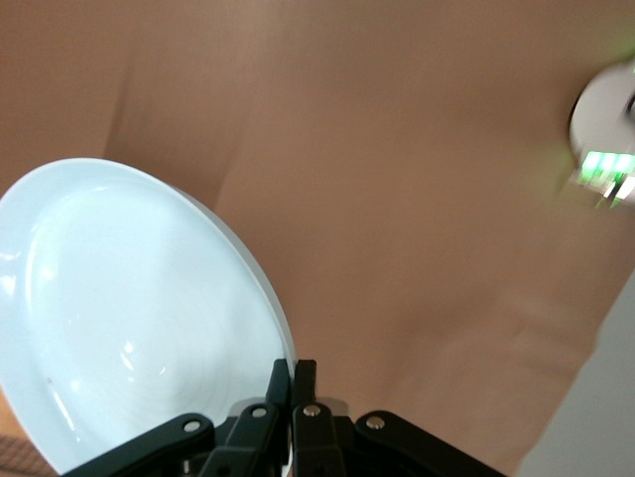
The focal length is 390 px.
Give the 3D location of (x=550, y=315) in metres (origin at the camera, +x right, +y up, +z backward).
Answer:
(0.421, -0.138, -0.698)

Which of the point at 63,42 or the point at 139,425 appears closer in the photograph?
the point at 139,425

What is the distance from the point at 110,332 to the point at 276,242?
405mm

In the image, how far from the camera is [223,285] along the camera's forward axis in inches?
7.41

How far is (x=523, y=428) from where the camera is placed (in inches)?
30.30

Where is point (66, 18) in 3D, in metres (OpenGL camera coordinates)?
(-0.334, 0.292, -0.503)

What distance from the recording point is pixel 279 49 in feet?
1.759

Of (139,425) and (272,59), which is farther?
(272,59)

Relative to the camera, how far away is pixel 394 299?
2.171 ft

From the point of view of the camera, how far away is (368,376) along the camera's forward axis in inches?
27.61

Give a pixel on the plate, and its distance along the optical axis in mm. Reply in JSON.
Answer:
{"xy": [130, 318], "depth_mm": 211}

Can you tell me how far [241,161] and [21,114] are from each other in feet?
1.007

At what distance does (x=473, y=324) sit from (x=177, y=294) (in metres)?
0.615

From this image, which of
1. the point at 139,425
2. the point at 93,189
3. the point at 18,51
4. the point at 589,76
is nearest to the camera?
the point at 93,189

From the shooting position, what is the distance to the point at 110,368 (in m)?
0.220

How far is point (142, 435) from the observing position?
0.106 metres

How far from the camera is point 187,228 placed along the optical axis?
184mm

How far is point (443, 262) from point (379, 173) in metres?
0.190
